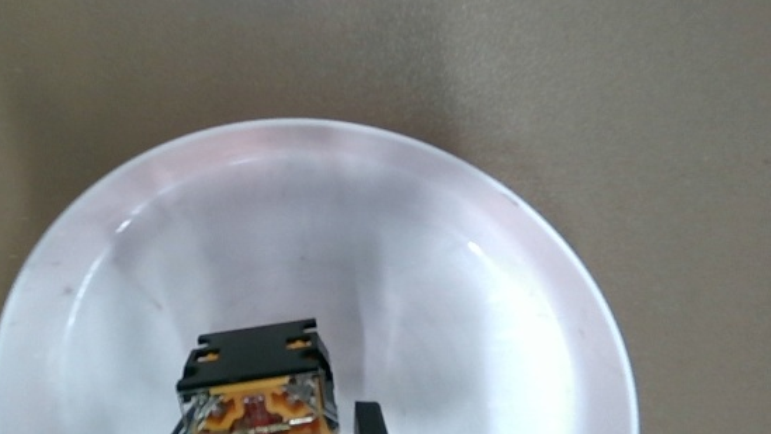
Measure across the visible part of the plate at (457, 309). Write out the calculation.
Real size ≈ 17.4 cm
Edges: (14, 285), (623, 349)
Apparent size = √((623 - 14)² + (349 - 285)²) = 612 px
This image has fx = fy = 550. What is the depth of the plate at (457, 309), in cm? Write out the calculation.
Distance = focal length · real size / apparent size = 550 · 17.4 / 612 = 15.6 cm
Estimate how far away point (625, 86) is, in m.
0.15
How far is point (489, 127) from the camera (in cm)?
15.3
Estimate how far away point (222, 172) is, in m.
0.16
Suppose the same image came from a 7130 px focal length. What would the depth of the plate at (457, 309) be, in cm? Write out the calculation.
Distance = focal length · real size / apparent size = 7130 · 17.4 / 612 = 202.7 cm
